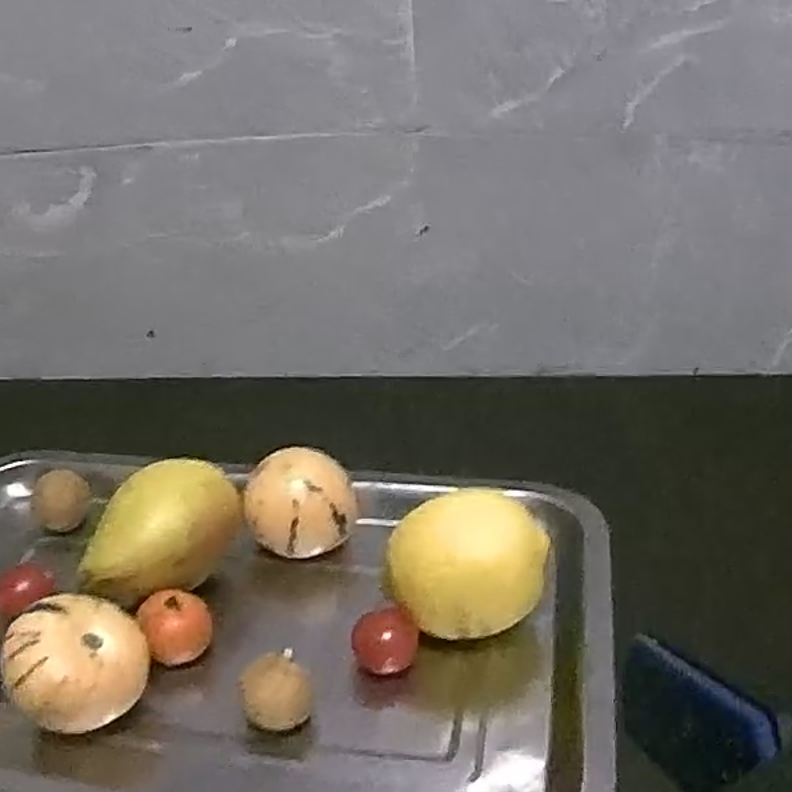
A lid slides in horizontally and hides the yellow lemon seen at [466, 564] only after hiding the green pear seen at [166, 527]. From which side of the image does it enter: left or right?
left
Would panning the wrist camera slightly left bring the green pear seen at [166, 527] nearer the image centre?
yes
